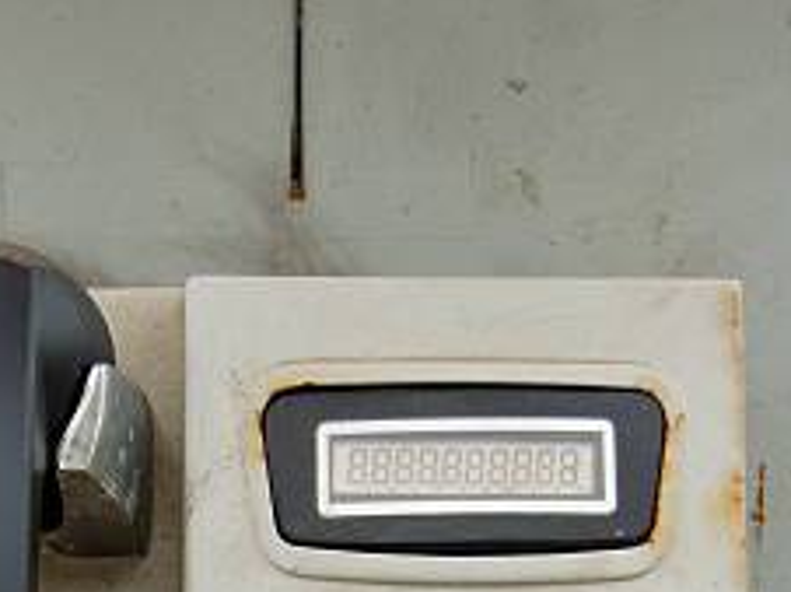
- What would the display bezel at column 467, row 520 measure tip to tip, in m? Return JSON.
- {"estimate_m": 0.092}
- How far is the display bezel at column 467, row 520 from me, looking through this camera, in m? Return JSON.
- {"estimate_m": 0.933}
